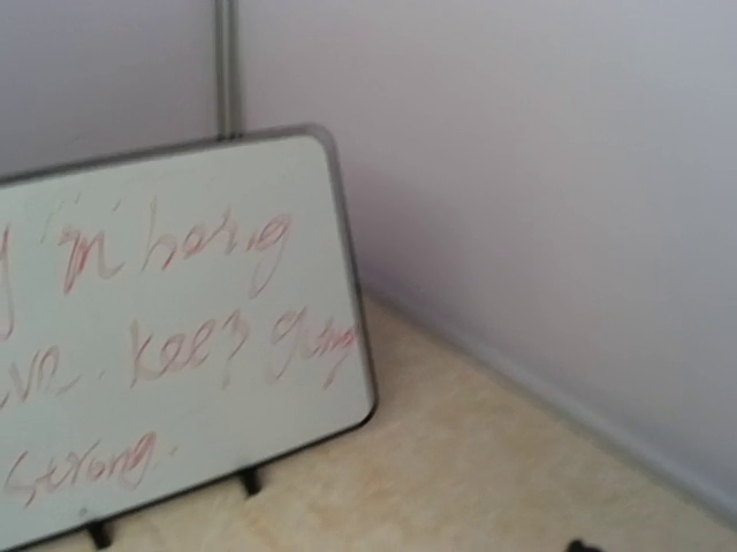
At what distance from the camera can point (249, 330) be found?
514 mm

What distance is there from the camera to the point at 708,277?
49.1 cm

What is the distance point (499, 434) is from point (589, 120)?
0.332 m

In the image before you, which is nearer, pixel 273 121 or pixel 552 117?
pixel 552 117

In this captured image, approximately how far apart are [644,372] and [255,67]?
0.675 m

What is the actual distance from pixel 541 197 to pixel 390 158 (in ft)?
0.686

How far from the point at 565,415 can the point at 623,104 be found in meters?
0.345

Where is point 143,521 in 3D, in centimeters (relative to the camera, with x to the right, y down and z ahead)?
(-19.6, 22.0, 48.5)

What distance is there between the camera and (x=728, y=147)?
0.440m

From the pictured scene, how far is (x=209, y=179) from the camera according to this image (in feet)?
1.574

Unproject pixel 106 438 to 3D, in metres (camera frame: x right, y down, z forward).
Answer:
(-0.214, 0.136, 0.458)

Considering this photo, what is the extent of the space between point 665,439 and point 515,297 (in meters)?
0.230

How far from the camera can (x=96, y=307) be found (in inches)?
17.47

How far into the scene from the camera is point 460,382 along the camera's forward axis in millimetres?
666

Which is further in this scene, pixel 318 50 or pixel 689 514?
pixel 318 50

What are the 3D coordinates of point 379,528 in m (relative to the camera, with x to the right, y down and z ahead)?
(0.015, 0.226, 0.502)

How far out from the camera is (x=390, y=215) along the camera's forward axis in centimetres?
75.9

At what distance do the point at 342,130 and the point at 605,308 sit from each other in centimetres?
40.2

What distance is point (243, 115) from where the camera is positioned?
2.991 feet

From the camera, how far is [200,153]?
0.473 metres

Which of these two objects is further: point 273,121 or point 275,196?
point 273,121
